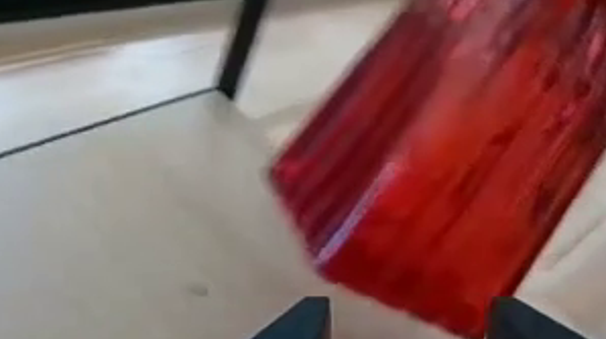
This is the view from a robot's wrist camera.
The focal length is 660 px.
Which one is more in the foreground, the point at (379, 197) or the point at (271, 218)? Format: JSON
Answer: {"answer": "point at (379, 197)"}
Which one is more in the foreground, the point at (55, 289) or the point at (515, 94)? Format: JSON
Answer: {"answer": "point at (515, 94)"}
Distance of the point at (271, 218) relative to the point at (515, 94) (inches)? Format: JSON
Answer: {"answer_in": 3.6}
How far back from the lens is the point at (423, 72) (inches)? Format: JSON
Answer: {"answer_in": 5.8}
